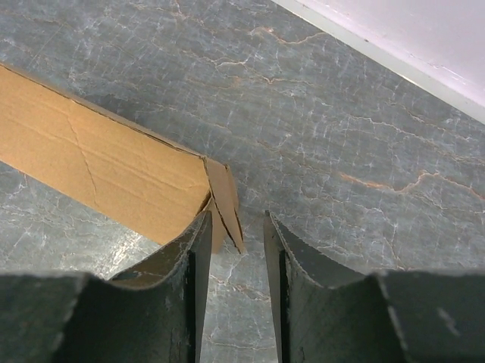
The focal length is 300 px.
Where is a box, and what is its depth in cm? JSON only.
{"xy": [148, 183], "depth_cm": 18.3}
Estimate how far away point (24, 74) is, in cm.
20.6
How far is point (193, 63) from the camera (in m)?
0.411
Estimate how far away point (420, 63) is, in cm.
40.0
